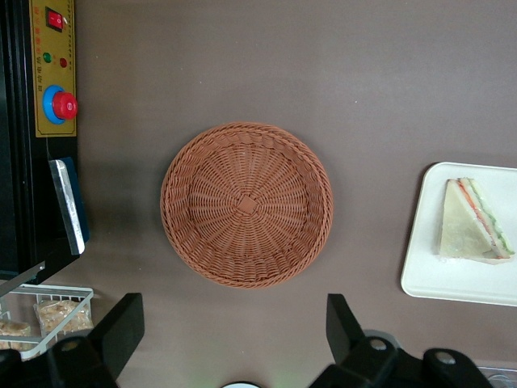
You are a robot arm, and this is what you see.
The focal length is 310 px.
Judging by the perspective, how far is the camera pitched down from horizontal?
76°
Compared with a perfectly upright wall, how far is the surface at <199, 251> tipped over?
36°
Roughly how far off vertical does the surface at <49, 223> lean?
5°
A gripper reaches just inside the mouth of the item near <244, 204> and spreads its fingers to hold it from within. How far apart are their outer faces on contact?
0.275 m
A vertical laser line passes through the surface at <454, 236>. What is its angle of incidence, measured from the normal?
87°
